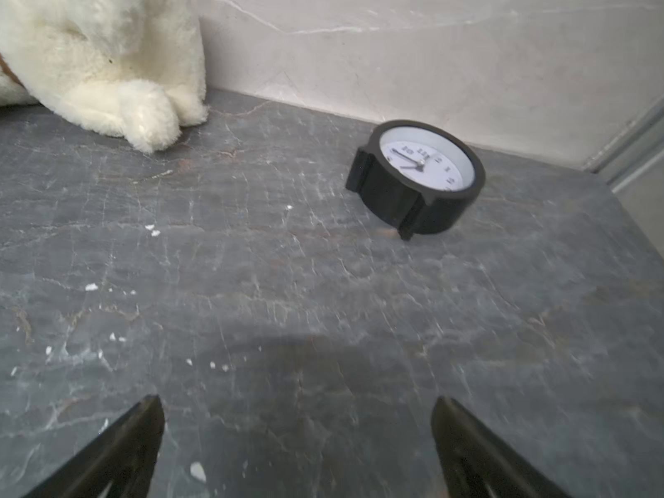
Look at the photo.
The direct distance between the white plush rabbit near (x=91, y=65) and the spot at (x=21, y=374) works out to 210mm.
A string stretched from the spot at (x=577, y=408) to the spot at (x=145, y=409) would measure 250mm.
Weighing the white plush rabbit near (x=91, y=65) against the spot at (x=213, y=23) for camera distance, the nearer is the white plush rabbit near (x=91, y=65).
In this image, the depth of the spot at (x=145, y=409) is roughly 79mm.
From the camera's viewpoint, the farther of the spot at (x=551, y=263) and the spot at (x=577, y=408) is the spot at (x=551, y=263).
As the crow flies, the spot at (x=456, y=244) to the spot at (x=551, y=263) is 90mm.
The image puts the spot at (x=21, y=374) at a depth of 129mm.
